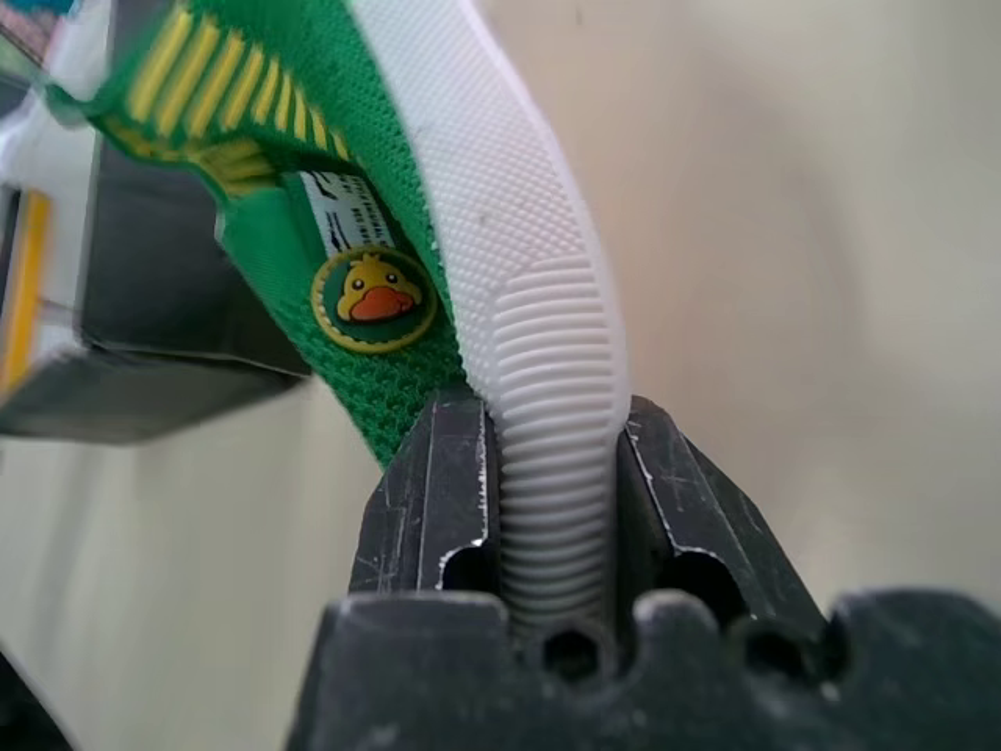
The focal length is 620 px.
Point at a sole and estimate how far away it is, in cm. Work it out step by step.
Pixel: (540, 332)
Opposite edges: (454, 315), (611, 274)
Apparent size = √((611 - 454)² + (315 - 274)²) = 162 px
Physical size ≈ 2.1 cm
Depth = focal length × physical size / apparent size = 620 × 2.1 / 162 = 8.0 cm
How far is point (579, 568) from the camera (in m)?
0.072
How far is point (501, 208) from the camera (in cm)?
8.3
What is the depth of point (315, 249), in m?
0.115
